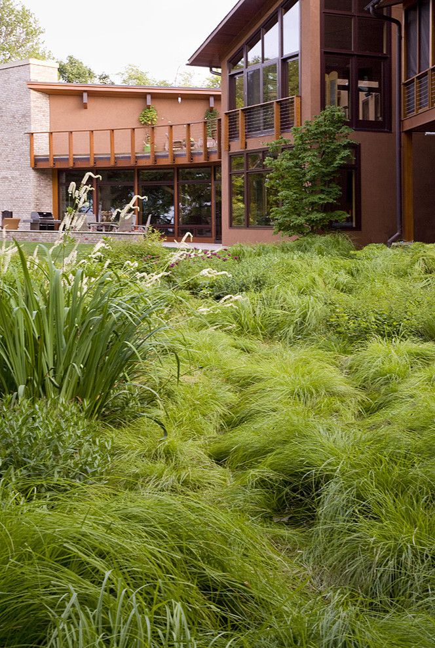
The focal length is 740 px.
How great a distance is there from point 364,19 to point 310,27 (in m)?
1.42

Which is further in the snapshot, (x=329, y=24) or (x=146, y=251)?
(x=329, y=24)

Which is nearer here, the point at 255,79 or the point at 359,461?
the point at 359,461

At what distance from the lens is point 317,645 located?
2.05m

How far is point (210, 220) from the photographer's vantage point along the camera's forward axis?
2597cm

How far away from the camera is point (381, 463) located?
337 cm

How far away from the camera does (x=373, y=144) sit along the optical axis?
17719 millimetres

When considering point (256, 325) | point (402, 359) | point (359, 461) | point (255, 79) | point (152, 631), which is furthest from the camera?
point (255, 79)

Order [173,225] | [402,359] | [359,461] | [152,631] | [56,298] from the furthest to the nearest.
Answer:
[173,225]
[402,359]
[56,298]
[359,461]
[152,631]

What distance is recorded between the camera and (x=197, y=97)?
95.2 feet

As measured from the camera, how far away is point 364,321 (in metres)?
6.82

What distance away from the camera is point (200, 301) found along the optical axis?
7824 mm

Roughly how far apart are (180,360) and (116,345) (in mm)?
1371

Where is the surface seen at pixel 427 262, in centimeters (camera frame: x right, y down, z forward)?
(262, -77, 919)

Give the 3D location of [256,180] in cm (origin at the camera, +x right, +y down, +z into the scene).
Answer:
(106, -391, 2014)

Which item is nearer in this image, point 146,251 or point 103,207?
point 146,251

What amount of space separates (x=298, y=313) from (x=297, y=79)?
40.9ft

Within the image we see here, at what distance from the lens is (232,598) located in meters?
2.33

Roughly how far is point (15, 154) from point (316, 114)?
16.3 m

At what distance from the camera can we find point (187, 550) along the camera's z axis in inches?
98.2

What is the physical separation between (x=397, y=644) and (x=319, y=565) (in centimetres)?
70

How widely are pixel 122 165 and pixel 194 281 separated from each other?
19.1 metres

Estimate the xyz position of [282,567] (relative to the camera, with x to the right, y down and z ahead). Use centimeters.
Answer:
(24, 90, 272)
